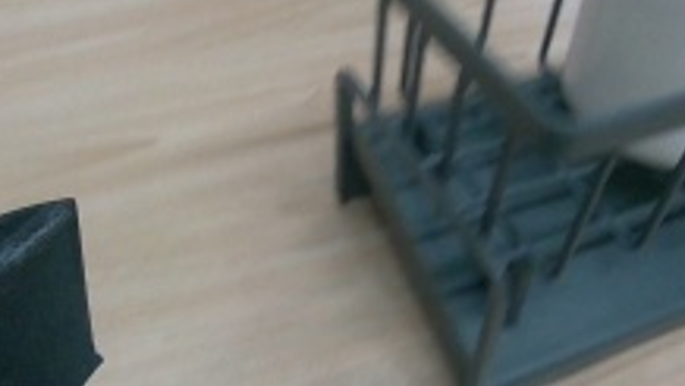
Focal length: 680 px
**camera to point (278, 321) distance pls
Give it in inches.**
8.4

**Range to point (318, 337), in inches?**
8.3

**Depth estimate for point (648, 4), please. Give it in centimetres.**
17.2

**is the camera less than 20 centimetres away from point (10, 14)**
no

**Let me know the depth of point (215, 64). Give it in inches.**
12.2

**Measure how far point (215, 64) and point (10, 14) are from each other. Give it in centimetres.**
11.1

